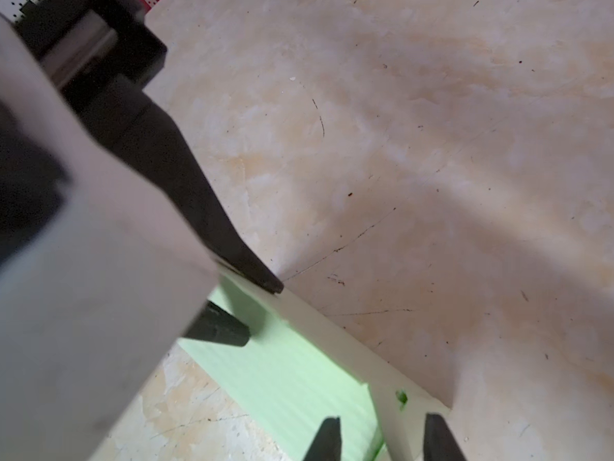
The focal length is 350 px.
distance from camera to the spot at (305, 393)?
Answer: 134 mm
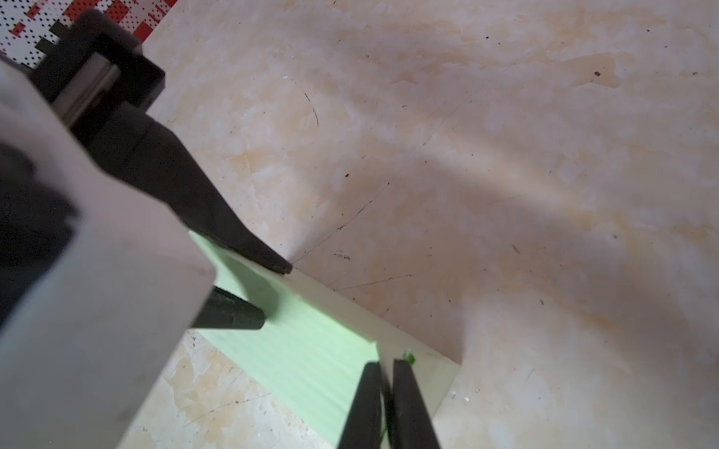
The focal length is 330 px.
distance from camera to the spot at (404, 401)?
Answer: 78 mm
